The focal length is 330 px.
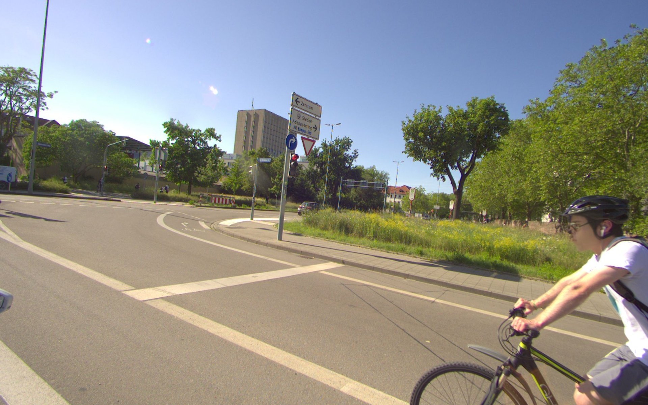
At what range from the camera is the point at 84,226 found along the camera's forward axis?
1051 cm

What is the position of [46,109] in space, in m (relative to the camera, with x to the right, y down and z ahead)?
(-49.93, -17.62, 59.50)

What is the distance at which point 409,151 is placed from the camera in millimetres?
26511

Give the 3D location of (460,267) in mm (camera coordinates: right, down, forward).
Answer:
(4373, 1736, 10824)

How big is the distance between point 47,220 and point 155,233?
3.35 meters

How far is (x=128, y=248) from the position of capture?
8163 millimetres

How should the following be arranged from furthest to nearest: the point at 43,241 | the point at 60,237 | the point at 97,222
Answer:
1. the point at 97,222
2. the point at 60,237
3. the point at 43,241

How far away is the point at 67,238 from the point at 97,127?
4028 cm

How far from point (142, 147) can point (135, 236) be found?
252 ft

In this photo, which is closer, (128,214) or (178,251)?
(178,251)

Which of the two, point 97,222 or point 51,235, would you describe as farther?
point 97,222

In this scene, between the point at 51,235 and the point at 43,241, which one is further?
the point at 51,235

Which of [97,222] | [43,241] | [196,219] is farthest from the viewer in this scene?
[196,219]

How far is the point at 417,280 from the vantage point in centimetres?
870

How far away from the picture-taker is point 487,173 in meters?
46.9

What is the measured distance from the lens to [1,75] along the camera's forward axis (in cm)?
5135

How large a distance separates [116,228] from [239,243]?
412 cm

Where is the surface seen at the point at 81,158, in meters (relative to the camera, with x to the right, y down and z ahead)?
(-27.83, -5.78, 37.97)

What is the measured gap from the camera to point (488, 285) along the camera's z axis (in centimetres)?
854

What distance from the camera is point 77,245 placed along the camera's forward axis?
24.9 feet

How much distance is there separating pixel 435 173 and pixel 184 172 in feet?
126

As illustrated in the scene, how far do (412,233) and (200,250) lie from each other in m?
8.41

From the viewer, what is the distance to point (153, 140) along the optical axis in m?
51.9
